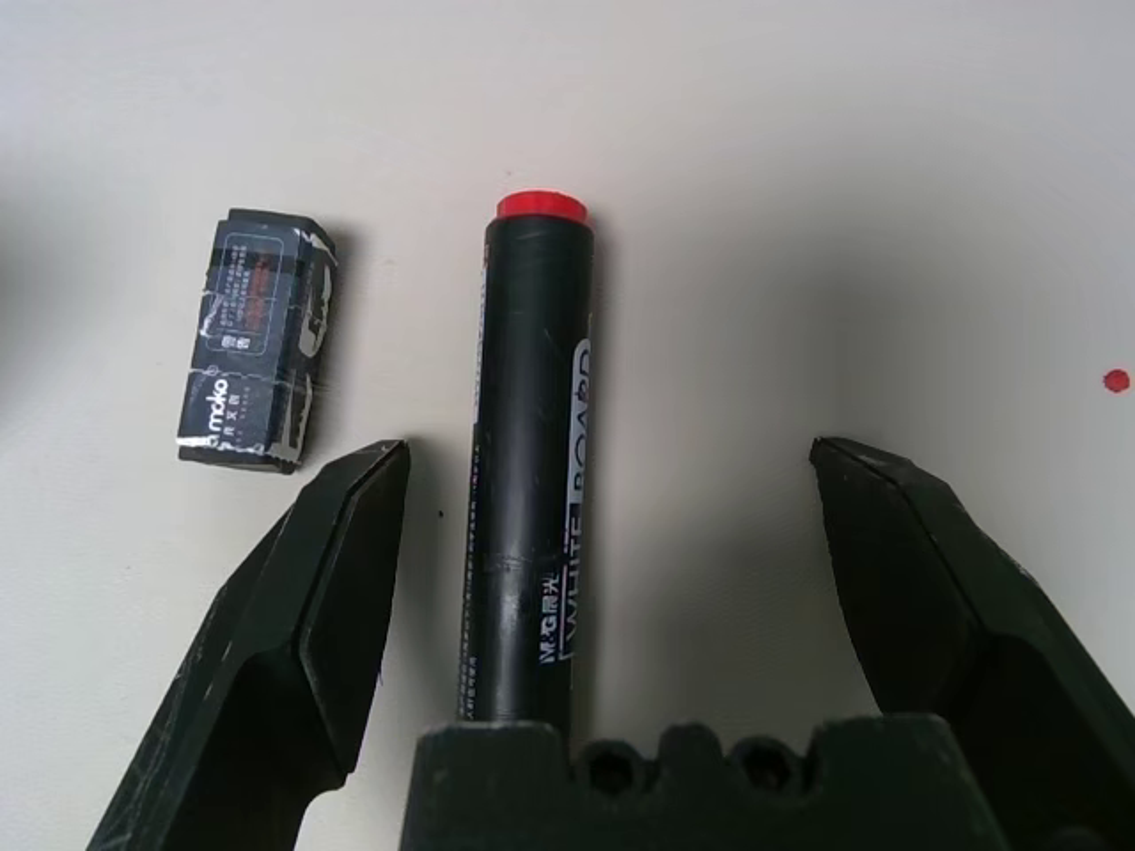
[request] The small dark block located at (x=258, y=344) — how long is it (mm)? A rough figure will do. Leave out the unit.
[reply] 43
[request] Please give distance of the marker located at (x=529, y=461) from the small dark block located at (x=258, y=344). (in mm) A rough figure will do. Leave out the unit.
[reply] 49
